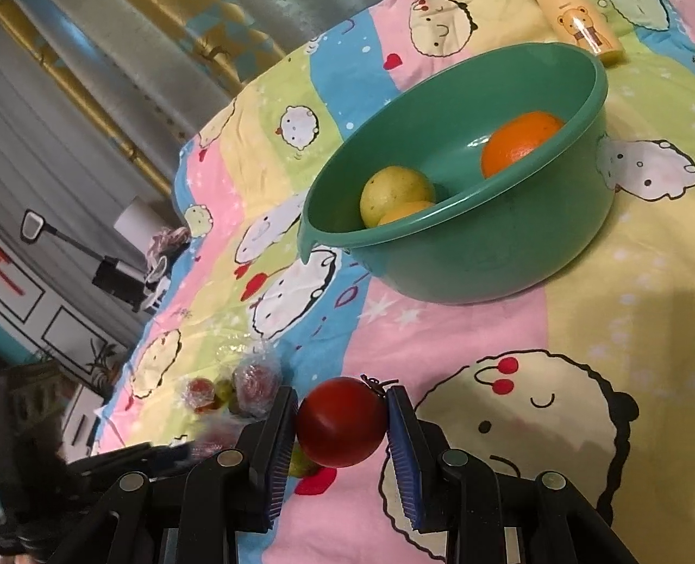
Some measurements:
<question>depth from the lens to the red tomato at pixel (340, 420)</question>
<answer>10.5 cm.</answer>
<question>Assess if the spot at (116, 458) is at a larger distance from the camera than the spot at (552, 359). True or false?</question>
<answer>True.</answer>
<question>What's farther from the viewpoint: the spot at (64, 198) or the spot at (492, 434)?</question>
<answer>The spot at (64, 198).</answer>
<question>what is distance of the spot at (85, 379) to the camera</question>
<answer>178.2 cm.</answer>
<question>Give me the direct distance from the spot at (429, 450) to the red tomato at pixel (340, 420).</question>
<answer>3.6 cm.</answer>
